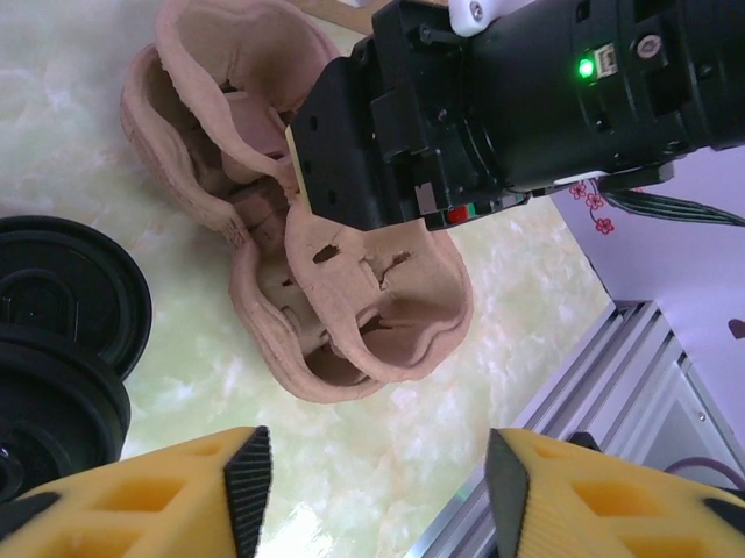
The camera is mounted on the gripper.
### How far past the fingertips, in the pointing direction, is the black lid at pixel (71, 284)? No need to be exact.
97mm forward.

### Is the black lid at pixel (71, 284) on the left or right of the gripper as seen in the photo?
Going by the photo, left.

